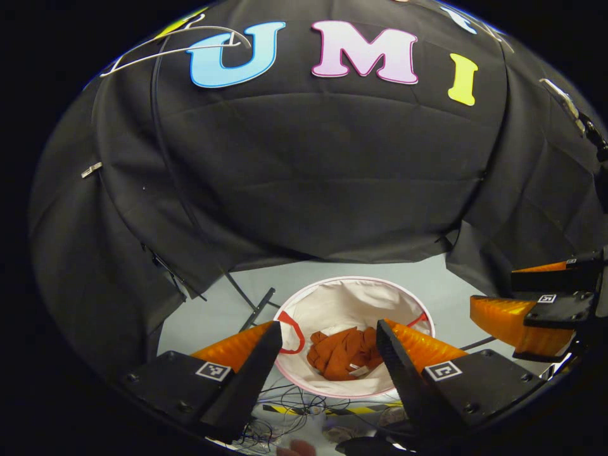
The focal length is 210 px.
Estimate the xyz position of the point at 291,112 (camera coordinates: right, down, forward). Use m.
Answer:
(-0.047, -0.385, 0.506)

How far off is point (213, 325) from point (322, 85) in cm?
125.0

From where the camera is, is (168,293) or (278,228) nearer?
(278,228)

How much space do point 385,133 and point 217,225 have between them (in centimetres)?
74.9

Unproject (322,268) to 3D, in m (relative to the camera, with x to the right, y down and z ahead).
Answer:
(0.097, 0.248, 1.056)

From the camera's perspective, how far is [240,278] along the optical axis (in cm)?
107.2

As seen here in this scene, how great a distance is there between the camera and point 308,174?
65.0cm

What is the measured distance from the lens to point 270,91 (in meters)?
0.459

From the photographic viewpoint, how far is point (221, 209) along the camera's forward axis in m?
0.738

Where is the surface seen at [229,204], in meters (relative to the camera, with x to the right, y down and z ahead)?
(-0.279, -0.100, 0.716)

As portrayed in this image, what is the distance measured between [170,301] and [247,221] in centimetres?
81.2

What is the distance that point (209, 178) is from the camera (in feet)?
2.094

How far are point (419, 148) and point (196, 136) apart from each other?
2.516ft

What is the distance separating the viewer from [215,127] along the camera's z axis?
1.715 feet

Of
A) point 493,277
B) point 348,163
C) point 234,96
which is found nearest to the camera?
point 234,96

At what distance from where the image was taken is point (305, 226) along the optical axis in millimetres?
805

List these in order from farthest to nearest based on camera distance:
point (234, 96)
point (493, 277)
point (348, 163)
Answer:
point (493, 277)
point (348, 163)
point (234, 96)

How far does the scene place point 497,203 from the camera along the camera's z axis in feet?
2.160

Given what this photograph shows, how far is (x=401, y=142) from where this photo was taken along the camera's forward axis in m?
0.568

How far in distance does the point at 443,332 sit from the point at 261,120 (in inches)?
54.29

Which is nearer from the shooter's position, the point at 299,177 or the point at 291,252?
the point at 299,177

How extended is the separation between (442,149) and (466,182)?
0.862 ft

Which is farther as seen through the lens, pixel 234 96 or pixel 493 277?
pixel 493 277
